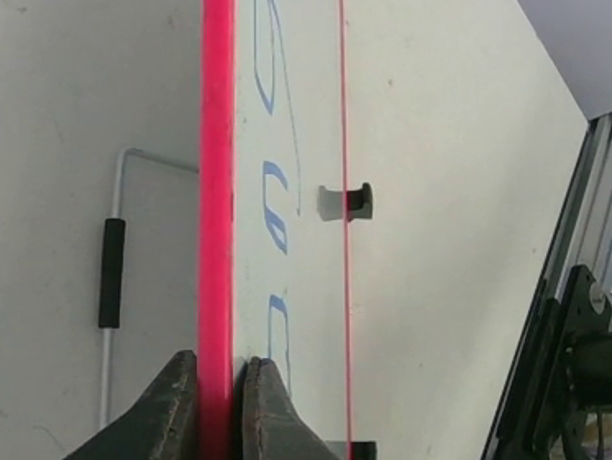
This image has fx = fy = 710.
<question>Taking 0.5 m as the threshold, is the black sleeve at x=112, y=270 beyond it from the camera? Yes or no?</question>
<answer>no</answer>
